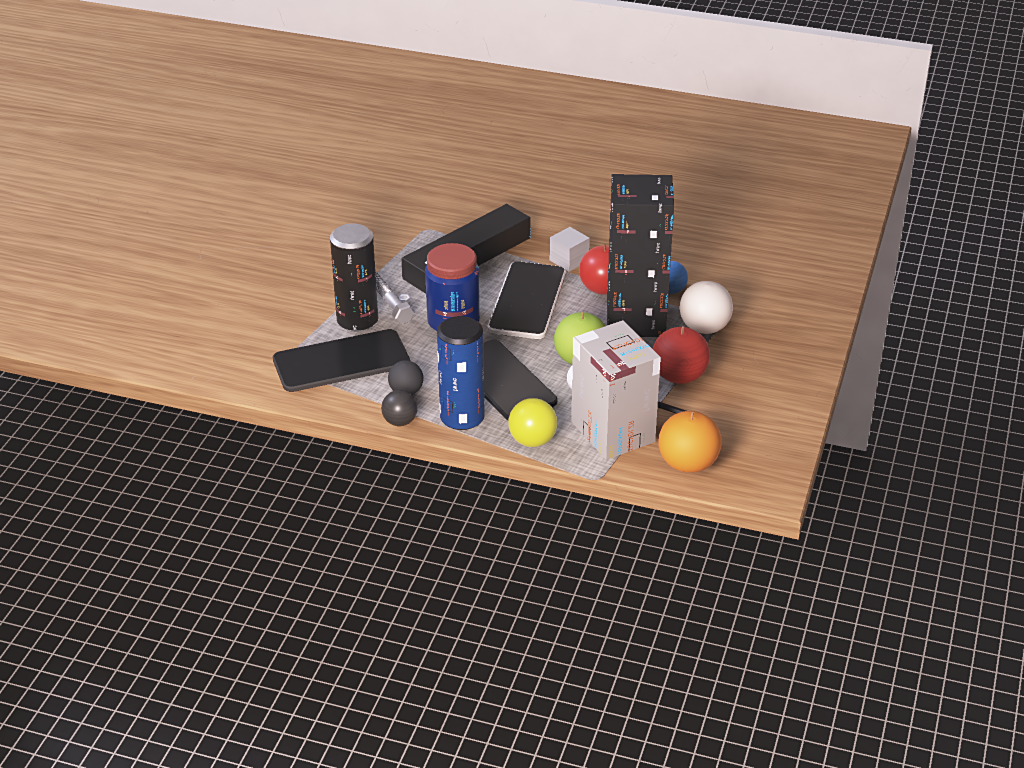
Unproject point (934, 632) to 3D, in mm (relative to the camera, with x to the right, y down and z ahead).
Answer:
(646, 380, 2679)

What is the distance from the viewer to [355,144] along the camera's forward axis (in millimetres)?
2581

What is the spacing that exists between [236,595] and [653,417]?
982 mm

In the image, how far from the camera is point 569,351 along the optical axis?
6.977 ft

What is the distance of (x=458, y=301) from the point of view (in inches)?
85.56

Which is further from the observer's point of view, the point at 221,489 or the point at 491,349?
the point at 221,489

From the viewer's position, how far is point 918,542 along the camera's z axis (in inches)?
111.59

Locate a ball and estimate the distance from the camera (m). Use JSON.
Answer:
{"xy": [532, 422], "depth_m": 2.004}

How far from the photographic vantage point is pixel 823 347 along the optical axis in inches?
86.34

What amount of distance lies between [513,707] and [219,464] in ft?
2.42

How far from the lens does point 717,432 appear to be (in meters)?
1.98

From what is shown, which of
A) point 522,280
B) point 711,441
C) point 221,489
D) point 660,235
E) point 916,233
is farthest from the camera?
point 916,233

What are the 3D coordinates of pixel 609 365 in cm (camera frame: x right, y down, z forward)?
(10.9, -2.1, 195.7)

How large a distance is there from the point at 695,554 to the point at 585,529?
18.4cm

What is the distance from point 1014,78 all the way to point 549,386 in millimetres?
2316

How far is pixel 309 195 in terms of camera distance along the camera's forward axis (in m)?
2.47

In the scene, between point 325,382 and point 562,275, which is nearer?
point 325,382

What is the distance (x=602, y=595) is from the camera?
274.3cm
